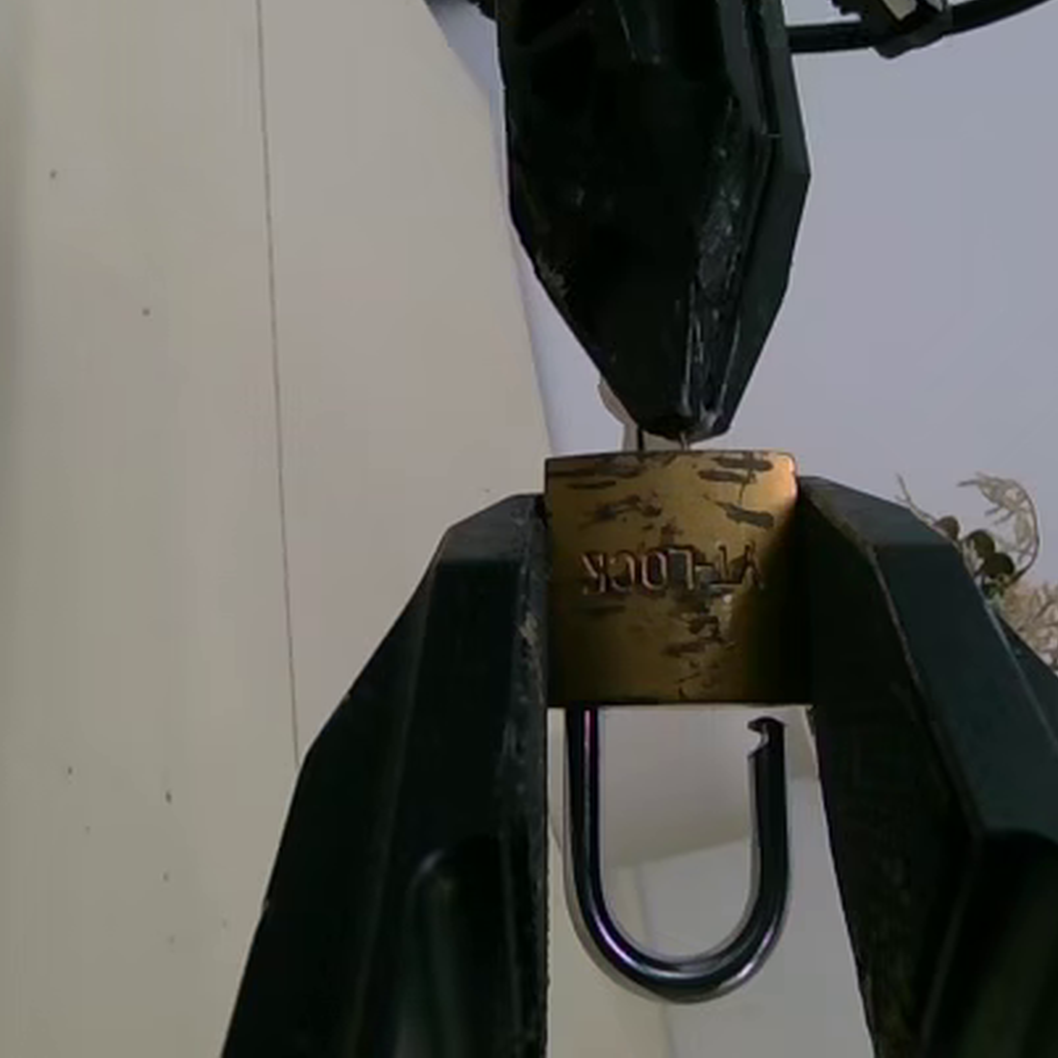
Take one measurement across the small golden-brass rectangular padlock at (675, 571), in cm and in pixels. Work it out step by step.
Actual size ≈ 2.2 cm
Edges: (672, 454), (679, 702)
Apparent size = sqrt((679 - 672)^2 + (702 - 454)^2) = 248 px
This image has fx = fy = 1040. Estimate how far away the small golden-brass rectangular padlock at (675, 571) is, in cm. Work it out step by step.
Depth = focal length * actual size / apparent size = 1040 * 2.2 / 248 = 9.2 cm
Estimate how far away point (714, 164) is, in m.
0.10
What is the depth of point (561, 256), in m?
0.10
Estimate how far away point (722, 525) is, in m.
0.09
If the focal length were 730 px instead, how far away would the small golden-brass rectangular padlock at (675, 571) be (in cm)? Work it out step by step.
Depth = focal length * actual size / apparent size = 730 * 2.2 / 248 = 6.5 cm
